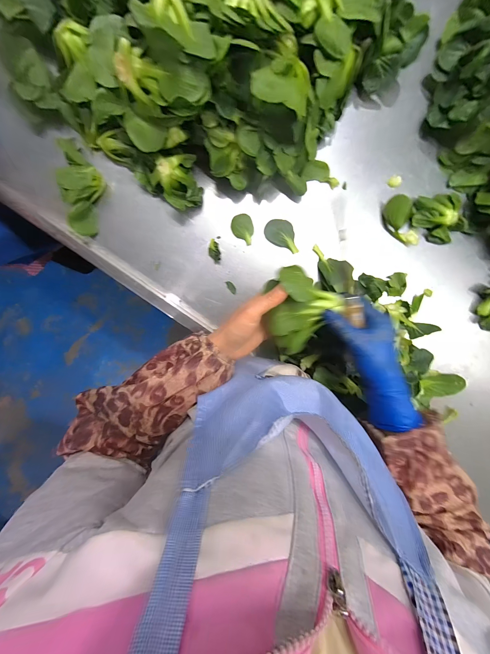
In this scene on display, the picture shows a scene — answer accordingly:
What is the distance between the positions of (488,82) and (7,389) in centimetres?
191.8

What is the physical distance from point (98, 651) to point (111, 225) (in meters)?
0.472

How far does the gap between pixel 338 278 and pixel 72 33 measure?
0.463 metres

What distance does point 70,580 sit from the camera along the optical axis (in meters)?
0.139

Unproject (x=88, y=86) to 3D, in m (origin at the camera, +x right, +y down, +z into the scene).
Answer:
(-0.208, -0.319, 0.335)

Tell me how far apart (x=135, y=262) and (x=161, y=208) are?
0.324 feet

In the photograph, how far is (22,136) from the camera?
40.8 centimetres

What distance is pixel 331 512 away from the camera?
0.189m

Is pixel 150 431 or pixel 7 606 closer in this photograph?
pixel 7 606

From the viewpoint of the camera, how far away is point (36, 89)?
36.1 centimetres

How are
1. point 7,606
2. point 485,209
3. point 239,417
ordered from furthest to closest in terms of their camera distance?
point 485,209 > point 239,417 > point 7,606

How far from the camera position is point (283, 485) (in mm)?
190

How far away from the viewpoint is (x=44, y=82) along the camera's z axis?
0.364 metres

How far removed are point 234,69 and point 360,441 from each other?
17.60 inches

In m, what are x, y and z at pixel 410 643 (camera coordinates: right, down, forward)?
(0.089, 0.170, 0.136)

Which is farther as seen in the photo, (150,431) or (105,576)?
(150,431)

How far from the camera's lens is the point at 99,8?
0.315m

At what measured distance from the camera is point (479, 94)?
0.351 m

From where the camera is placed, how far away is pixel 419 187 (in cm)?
41.9

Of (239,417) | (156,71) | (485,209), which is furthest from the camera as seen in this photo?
(485,209)

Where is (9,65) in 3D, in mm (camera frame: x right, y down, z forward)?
(-338, -375, 362)

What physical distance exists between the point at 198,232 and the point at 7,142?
1.104 ft

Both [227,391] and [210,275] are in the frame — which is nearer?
[227,391]
